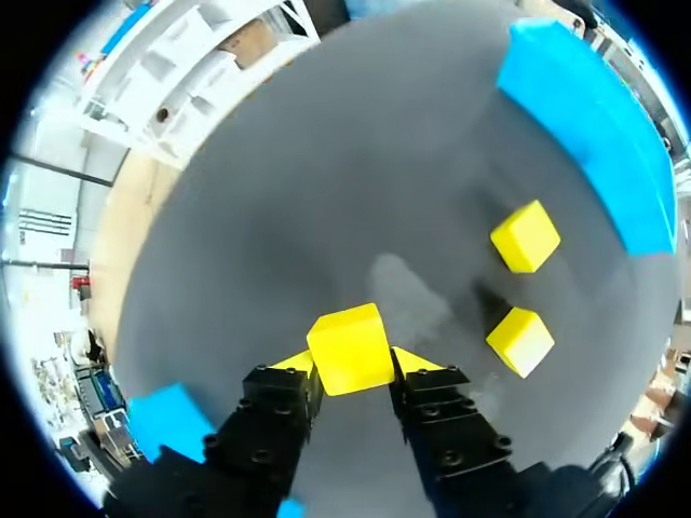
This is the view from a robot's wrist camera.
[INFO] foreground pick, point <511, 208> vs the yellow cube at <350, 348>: the yellow cube at <350, 348>
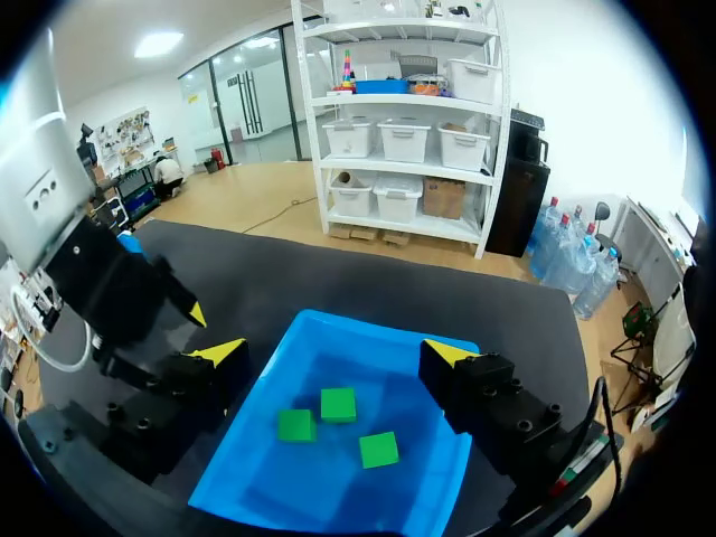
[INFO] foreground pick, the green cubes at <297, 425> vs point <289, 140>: the green cubes at <297, 425>
